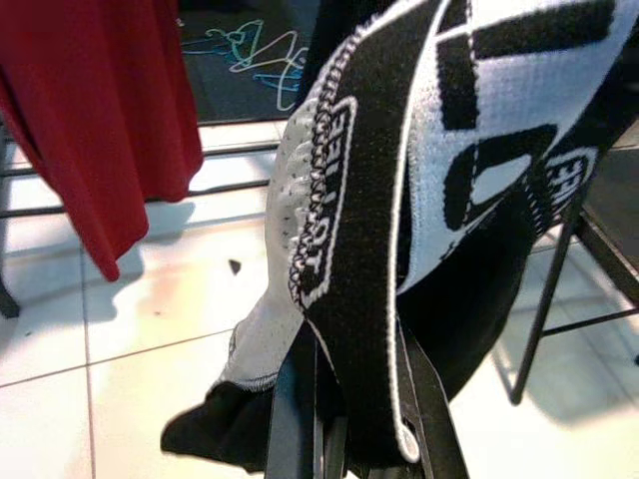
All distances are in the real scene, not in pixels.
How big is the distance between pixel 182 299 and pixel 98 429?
265mm

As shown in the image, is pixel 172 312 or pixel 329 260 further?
pixel 172 312

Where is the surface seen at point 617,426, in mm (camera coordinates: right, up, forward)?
(647, -419, 878)

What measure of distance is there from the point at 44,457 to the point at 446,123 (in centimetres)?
81.3

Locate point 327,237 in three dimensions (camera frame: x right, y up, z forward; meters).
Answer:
(0.001, 0.000, 0.064)

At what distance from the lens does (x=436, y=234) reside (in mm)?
69

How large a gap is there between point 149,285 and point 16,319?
0.765ft

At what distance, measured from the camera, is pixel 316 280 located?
0.07 m

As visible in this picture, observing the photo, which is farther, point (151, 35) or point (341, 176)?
point (151, 35)

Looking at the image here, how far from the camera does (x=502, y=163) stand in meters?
0.07

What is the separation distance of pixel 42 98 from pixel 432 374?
565mm

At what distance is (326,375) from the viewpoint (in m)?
0.07

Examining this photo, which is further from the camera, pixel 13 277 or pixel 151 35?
pixel 13 277

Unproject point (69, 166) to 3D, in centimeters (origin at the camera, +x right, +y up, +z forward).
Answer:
(-34.2, 9.5, 53.9)

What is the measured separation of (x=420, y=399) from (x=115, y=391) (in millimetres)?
782

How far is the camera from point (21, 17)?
1.380 feet

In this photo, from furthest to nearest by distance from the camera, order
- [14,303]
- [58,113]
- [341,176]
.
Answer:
[14,303] → [58,113] → [341,176]

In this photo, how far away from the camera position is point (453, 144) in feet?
0.20

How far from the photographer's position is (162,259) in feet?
2.84

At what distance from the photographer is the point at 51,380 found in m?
0.69

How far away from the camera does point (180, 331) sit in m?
0.79

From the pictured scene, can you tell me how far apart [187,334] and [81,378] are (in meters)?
0.19

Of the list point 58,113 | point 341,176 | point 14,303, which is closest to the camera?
point 341,176
